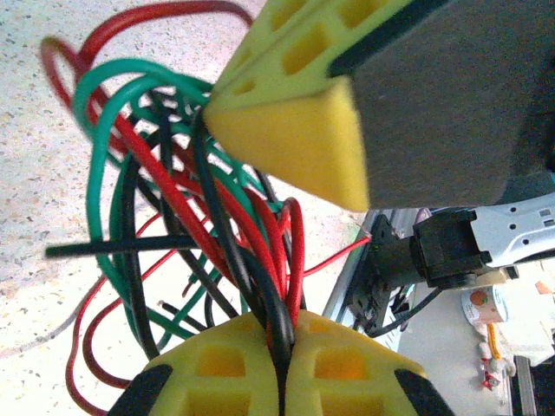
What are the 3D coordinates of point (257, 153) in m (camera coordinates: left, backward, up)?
(0.004, -0.076, 0.012)

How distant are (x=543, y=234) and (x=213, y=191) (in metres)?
0.374

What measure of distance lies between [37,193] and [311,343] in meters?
0.209

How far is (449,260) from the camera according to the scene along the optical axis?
0.379 metres

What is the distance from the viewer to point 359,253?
0.463 m

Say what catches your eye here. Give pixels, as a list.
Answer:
- cables (230, 229)

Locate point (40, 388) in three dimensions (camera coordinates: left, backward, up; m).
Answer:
(0.126, -0.178, -0.097)

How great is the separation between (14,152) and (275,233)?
207 mm

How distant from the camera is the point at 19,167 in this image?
0.204 metres

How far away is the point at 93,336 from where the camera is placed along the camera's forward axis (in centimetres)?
20.3

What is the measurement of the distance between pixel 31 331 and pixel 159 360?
0.543ft

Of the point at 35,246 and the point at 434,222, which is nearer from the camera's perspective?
the point at 35,246

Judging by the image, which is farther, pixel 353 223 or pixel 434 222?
pixel 353 223

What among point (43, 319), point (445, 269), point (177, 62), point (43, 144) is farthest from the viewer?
point (445, 269)

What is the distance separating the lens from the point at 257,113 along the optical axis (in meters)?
0.064

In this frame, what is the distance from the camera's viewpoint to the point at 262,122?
2.56 inches

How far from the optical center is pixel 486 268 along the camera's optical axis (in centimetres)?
35.9

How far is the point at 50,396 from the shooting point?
7.10 inches
